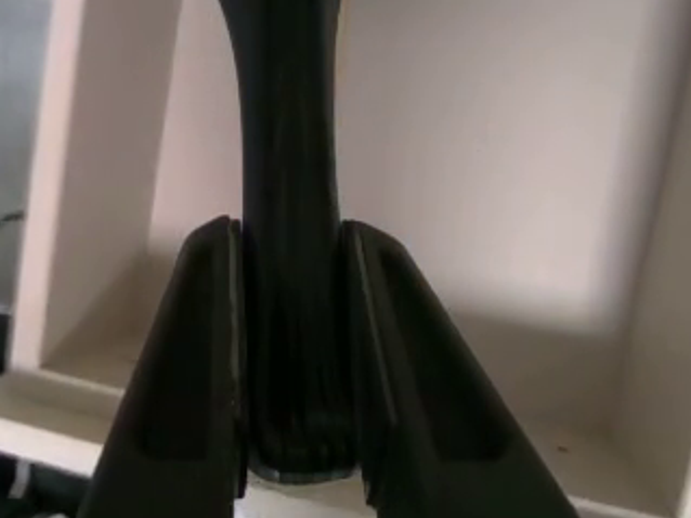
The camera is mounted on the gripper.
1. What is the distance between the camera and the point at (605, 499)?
Maybe 13.4 inches.
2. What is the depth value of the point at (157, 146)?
It's about 18.2 inches away.
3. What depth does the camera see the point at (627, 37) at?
Roughly 17.2 inches.
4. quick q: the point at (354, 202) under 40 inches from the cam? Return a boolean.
true
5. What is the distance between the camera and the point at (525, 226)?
About 17.9 inches from the camera.
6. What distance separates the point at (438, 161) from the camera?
Maybe 17.9 inches.
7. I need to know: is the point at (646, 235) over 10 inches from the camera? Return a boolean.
true
